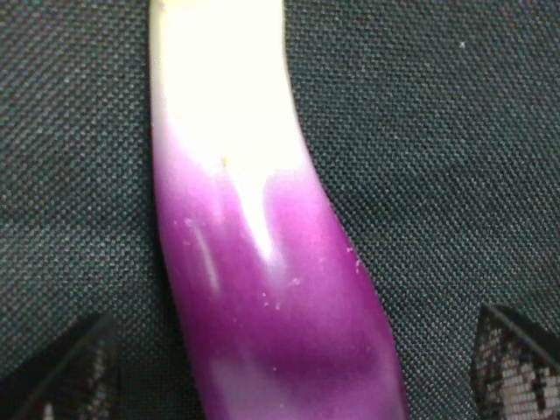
<question>Point column 187, row 227 or point column 97, row 50, farther from camera?</question>
<answer>For point column 187, row 227 versus point column 97, row 50, the deeper object is point column 97, row 50.</answer>
<question>I need to know which of point column 487, row 289 and point column 10, row 41 is farther from the camera.</question>
<answer>Of the two, point column 487, row 289 and point column 10, row 41, the farther is point column 487, row 289.</answer>
<question>How far does point column 174, row 19 sit from point column 10, row 41?</question>
<answer>A straight line from point column 10, row 41 to point column 174, row 19 would be 4.5cm long.</answer>
<question>Say the depth of point column 174, row 19.</question>
<answer>Point column 174, row 19 has a depth from the camera of 11.5cm.</answer>
<question>Guess how far point column 31, row 39 is from the lens.</question>
<answer>Point column 31, row 39 appears at a camera distance of 13.0cm.</answer>
<question>How far off is point column 31, row 39 from point column 97, row 50?</question>
<answer>A string stretched from point column 97, row 50 to point column 31, row 39 would measure 1.5cm.</answer>
<question>What depth does the camera see point column 372, row 183 at?</question>
<answer>From the lens, point column 372, row 183 is about 15.5cm away.</answer>
